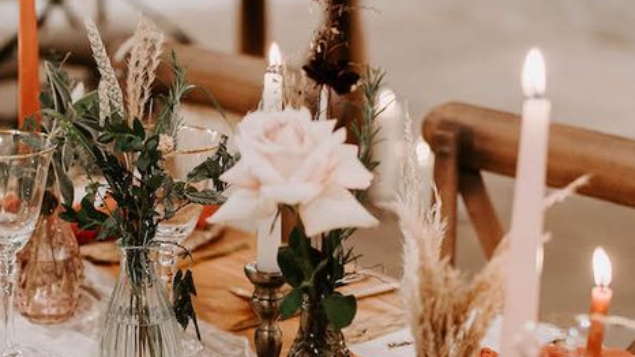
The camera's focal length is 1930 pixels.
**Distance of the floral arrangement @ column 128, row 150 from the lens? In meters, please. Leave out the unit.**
1.50

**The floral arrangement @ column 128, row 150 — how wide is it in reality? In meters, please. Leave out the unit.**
0.13

